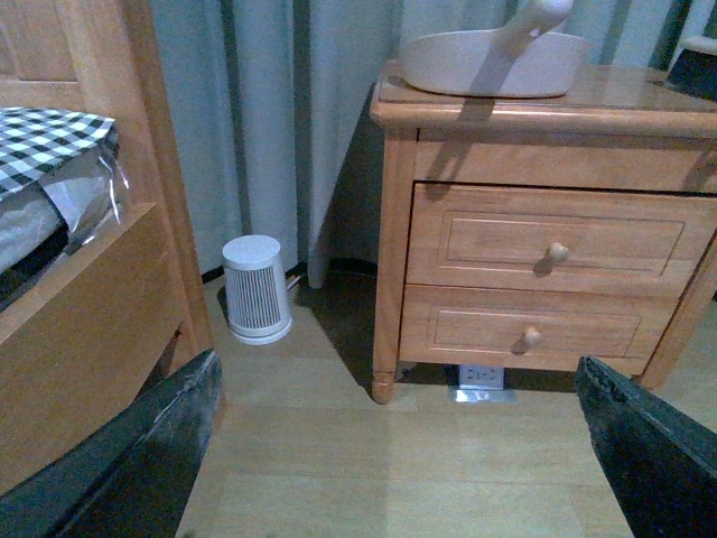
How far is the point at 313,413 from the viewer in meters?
0.740

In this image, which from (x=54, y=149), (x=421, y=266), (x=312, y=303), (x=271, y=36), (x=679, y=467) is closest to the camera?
(x=679, y=467)

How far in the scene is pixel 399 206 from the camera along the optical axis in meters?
0.557

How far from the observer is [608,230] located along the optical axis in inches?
21.94

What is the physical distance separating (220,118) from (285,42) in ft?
0.588

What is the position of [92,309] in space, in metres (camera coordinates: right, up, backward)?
(-0.236, -0.031, -0.394)

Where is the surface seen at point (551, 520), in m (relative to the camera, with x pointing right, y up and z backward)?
(0.261, -0.330, -0.597)

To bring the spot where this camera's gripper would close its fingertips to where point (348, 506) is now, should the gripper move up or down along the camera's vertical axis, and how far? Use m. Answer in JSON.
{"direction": "down", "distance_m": 0.296}

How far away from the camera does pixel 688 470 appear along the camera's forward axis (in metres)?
0.070

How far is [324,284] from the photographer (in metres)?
1.050

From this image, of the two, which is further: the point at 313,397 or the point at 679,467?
the point at 313,397

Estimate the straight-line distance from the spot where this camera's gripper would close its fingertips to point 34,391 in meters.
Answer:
0.342

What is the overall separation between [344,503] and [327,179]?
562 millimetres

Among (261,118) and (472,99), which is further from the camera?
(261,118)

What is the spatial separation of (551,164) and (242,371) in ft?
1.998

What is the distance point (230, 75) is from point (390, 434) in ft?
2.217

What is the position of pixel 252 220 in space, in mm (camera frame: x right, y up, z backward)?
(-207, 108, -882)

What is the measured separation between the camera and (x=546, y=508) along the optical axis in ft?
2.003

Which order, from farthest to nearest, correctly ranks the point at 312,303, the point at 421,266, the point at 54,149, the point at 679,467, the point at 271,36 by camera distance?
the point at 312,303
the point at 271,36
the point at 421,266
the point at 54,149
the point at 679,467

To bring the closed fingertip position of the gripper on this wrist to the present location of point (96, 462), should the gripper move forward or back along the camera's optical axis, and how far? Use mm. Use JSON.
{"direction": "back", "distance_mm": 34}

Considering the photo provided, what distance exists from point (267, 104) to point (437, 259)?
1.438ft

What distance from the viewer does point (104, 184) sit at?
1.422 ft

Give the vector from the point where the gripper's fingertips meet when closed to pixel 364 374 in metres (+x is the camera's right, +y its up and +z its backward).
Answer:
(0.003, -0.159, -0.709)

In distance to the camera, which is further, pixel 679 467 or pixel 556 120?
pixel 556 120

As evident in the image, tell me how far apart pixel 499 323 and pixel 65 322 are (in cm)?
52.9

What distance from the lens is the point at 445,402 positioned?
75.6 cm

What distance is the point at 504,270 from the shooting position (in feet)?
1.955
